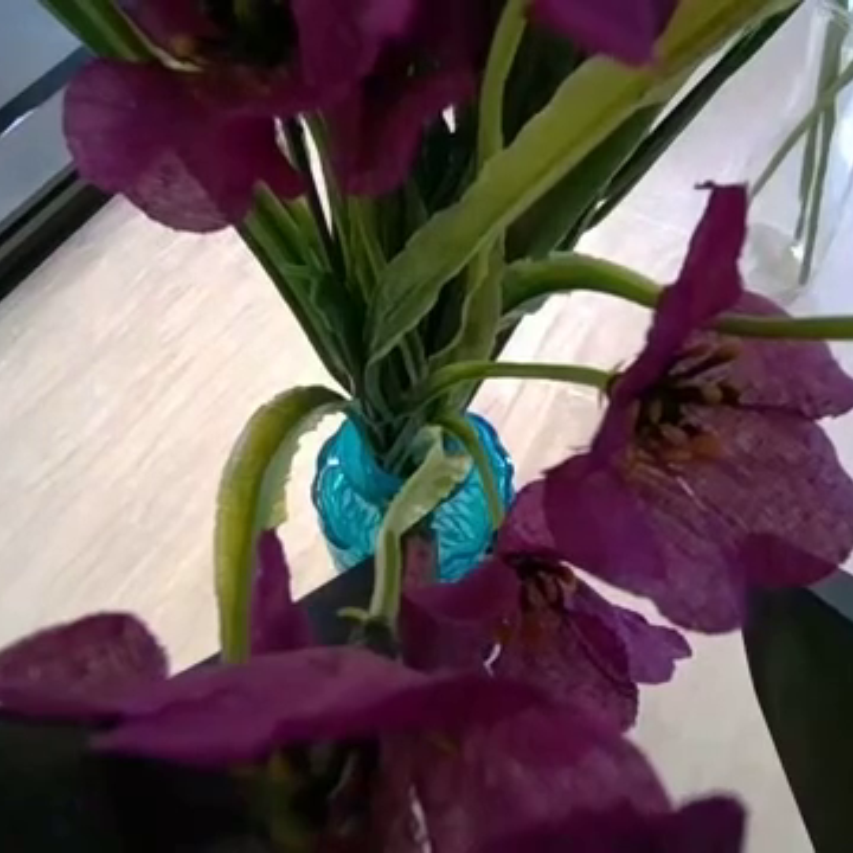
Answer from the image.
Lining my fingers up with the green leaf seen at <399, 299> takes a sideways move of 0.023 m to the left.
